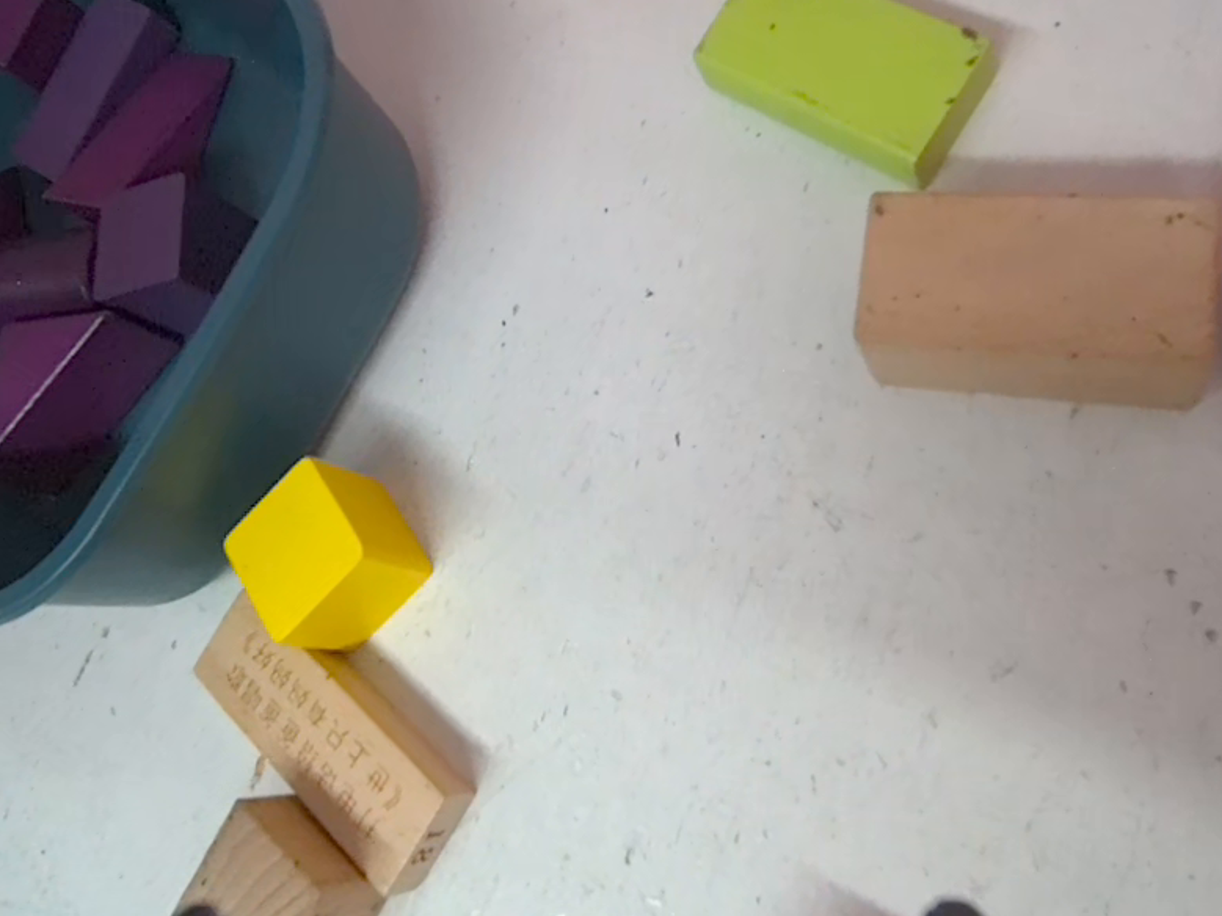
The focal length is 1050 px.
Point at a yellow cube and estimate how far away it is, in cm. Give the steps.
Pixel: (330, 559)
Edge pixels: (263, 498), (385, 620)
Apparent span = sqrt((385 - 263)**2 + (620 - 498)**2) = 173 px
Actual span ~ 4.0 cm
Distance from the camera = focal length * actual span / apparent span = 1050 * 4.0 / 173 = 24.3 cm
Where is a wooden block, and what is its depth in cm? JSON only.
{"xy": [1042, 298], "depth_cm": 19.3}
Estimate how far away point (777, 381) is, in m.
0.241
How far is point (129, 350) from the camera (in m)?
0.301
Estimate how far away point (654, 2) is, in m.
0.283
